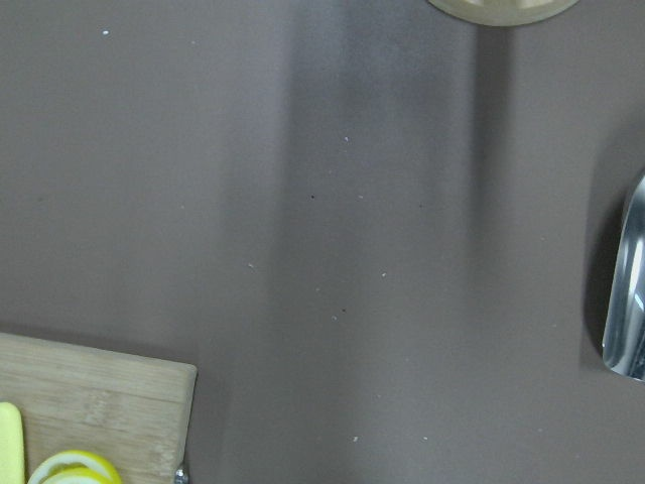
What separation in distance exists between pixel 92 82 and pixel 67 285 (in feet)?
0.462

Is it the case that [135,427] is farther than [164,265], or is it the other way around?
[164,265]

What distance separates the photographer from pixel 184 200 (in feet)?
1.023

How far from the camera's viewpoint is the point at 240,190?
0.310 metres

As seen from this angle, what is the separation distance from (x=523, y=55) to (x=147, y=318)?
301 mm

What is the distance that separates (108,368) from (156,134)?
0.509ft

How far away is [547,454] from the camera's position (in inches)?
11.30

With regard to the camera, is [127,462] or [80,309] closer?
[127,462]

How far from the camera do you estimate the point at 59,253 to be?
31.4cm

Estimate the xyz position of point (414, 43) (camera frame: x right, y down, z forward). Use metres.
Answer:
(0.061, -0.131, 0.311)

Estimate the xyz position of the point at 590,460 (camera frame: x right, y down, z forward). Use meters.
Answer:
(0.164, 0.135, 0.285)

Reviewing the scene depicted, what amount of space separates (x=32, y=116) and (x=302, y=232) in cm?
20.6

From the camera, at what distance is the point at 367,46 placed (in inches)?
12.30

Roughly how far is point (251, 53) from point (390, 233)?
0.154 metres

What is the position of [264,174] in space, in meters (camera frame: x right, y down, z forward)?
(-0.039, -0.044, 0.310)

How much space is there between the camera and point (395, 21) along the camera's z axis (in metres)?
0.313

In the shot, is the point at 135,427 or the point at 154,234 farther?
the point at 154,234

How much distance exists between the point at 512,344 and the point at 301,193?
165 mm

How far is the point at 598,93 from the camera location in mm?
301

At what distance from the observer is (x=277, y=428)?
298mm

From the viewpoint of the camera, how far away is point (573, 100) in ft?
0.989
